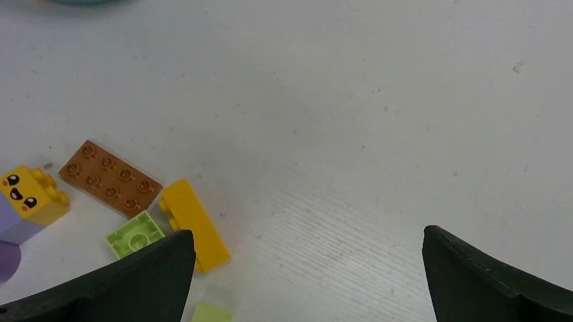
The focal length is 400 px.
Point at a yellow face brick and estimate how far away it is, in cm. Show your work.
Location: (30, 191)
Opposite edges: (13, 169), (54, 220)
Size in pixels = √((54 − 13)² + (220 − 169)²) = 65 px
True size ≈ 4.1 cm
Distance = focal length × true size / size in pixels = 400 × 4.1 / 65 = 25.2 cm
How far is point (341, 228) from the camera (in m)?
0.32
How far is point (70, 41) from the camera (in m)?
0.31
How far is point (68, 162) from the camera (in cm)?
27.9
